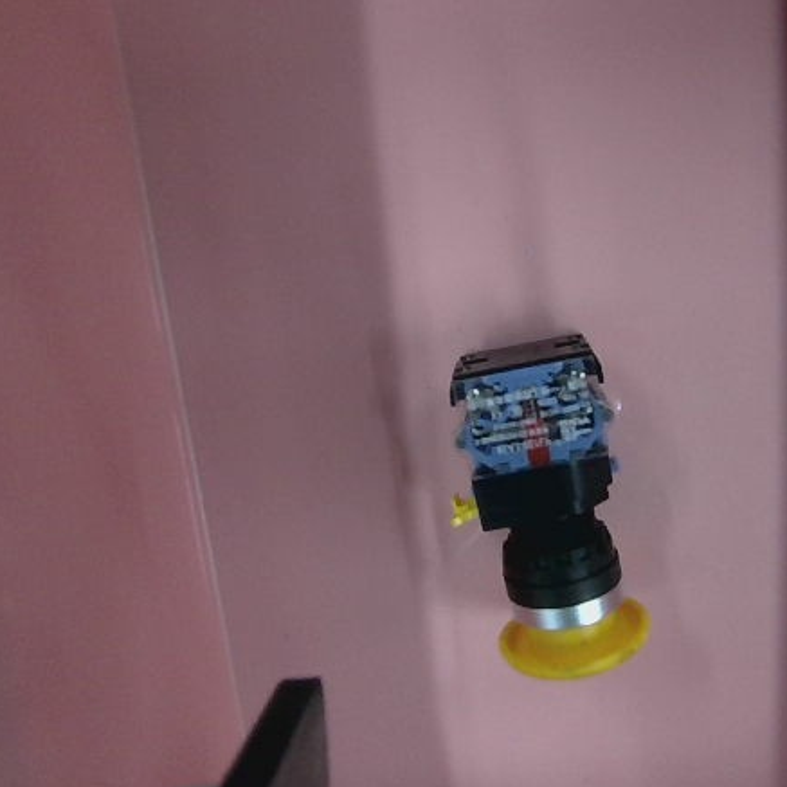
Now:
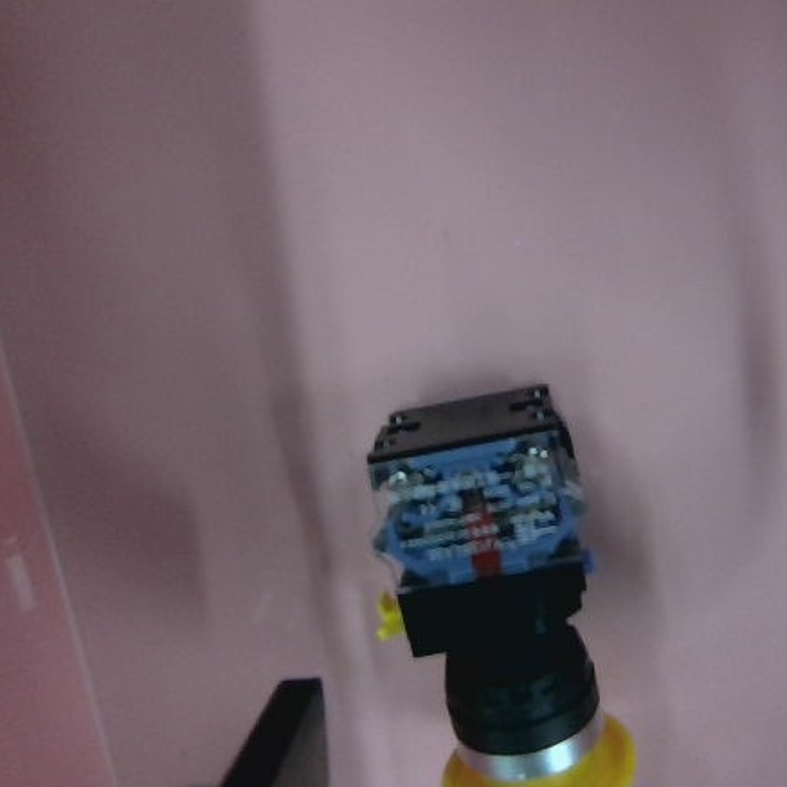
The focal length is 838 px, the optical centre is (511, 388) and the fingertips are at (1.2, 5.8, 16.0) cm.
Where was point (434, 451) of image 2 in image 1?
[501, 371]
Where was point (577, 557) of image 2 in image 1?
[606, 454]
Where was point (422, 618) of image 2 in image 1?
[491, 500]
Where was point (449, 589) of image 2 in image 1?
[511, 476]
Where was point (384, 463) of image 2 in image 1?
[464, 381]
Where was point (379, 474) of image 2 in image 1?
[458, 392]
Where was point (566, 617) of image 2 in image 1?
[597, 504]
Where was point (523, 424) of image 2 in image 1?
[567, 352]
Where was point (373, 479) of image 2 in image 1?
[452, 398]
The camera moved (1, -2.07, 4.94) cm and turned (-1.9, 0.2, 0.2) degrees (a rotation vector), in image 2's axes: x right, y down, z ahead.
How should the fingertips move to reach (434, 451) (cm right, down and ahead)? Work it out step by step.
Same point in image 1: (501, 371)
Lens distortion: small
With the camera's turn undone = (501, 371) rotated by (1.9, -0.2, -0.2) degrees = (498, 343)
Shift in y = 343 - 451 = -108 px
Pixels from centre = 343 - 388 = -45 px
Depth = (focal length * move down - pixels from centre * move ahead) / shift = (838 * (-2.07) - (-45) * 4.94) / (-108) = (-1734.66 - (-222.3)) / (-108) = -1512.36 / (-108) = 14.0 cm
Right of the camera = (x - centre x) * depth / focal length = (434 - 511) * 14.0 / 838 = -1.3 cm
Down from the camera = (y - centre y) * depth / focal length = (451 - 388) * 14.0 / 838 = 1.1 cm
From the fingertips = (right, down, depth) - fingertips = (-1.3, 1.1, 14.0) - (1.2, 5.8, 16.0) = (-2.5, -4.7, -2.0) cm
Is that point where the fingertips would close? no
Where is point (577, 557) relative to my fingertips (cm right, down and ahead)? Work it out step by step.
Same point in image 1: (606, 454)
Lens distortion: small
With the camera's turn undone = (606, 454) rotated by (1.9, -0.2, -0.2) degrees = (603, 426)
Shift in y = 426 - 557 = -131 px
Pixels from centre = 426 - 388 = 38 px
Depth = (focal length * move down - pixels from centre * move ahead) / shift = (838 * (-2.07) - 38 * 4.94) / (-131) = (-1734.66 - 187.72) / (-131) = -1922.38 / (-131) = 14.7 cm
Right of the camera = (x - centre x) * depth / focal length = (577 - 511) * 14.7 / 838 = 1.2 cm
Down from the camera = (y - centre y) * depth / focal length = (557 - 388) * 14.7 / 838 = 3.0 cm
From the fingertips = (right, down, depth) - fingertips = (1.2, 3.0, 14.7) - (1.2, 5.8, 16.0) = (0.0, -2.8, -1.3) cm
Is that point where the fingertips would close? no
